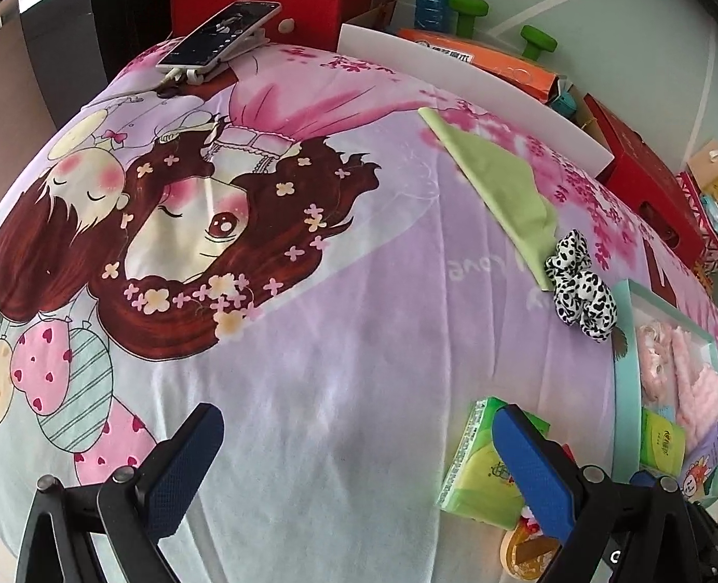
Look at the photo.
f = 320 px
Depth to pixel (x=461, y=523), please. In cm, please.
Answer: 13.3 cm
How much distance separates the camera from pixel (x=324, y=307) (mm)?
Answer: 171 mm
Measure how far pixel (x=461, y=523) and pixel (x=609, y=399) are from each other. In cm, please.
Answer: 16.0 cm
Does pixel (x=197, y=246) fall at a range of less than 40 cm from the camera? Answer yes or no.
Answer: Yes
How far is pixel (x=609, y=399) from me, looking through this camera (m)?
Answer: 0.187 m
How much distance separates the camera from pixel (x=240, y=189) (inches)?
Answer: 7.6 in
